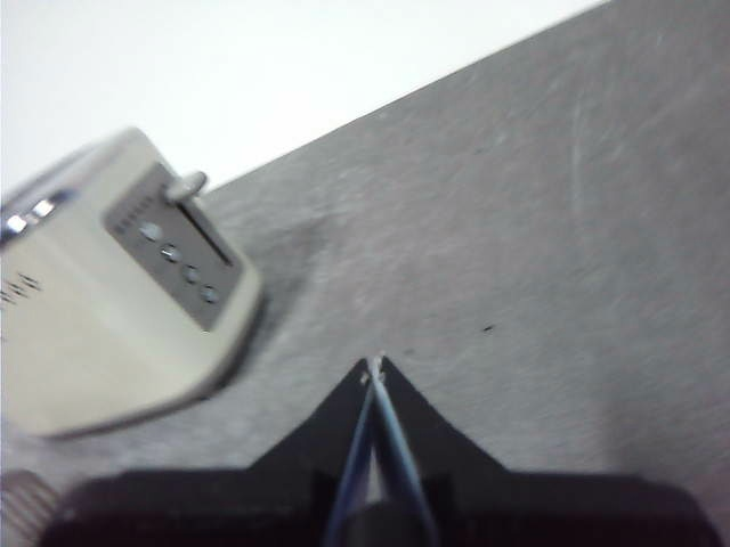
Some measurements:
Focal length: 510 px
1. What's the approach distance from the fingertips to the toaster? Tell me briefly.
That'd be 21.2 cm.
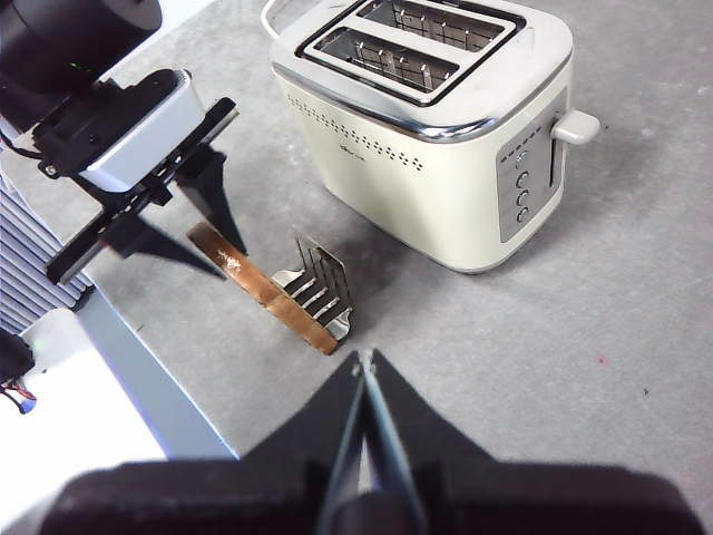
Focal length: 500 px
2. What's the approach distance from the fingertips to the toaster? Tell me briefly.
That'd be 24.5 cm.
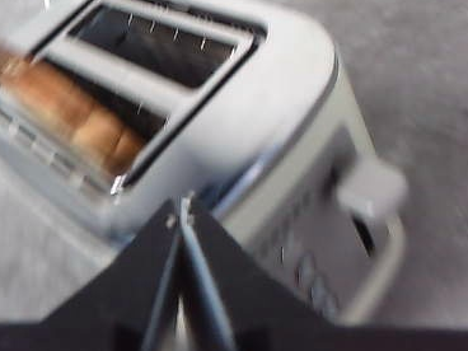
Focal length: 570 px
3. What's the approach distance from the fingertips to the toaster? Tell me briefly.
That'd be 15.4 cm.
